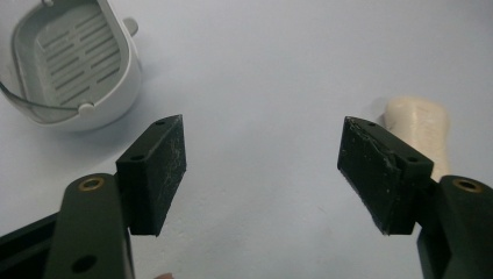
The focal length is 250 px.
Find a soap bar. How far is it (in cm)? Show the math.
Location: (422, 124)
Endpoints: (396, 97), (447, 153)
Apparent size = √((447 - 396)² + (153 - 97)²) = 76 px
Physical size ≈ 5.7 cm
Distance from the camera = focal length × physical size / apparent size = 250 × 5.7 / 76 = 18.8 cm
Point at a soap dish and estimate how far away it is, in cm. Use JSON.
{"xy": [76, 64], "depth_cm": 19.6}
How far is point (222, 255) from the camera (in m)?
0.170
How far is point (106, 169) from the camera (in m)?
0.191
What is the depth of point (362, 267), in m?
0.173
